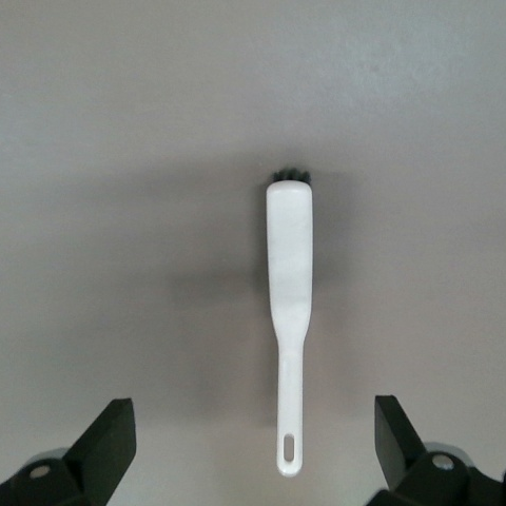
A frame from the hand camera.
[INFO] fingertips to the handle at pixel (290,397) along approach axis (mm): 227
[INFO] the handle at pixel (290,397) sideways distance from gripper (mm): 21 to the right
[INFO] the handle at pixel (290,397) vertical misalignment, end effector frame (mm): 109 down
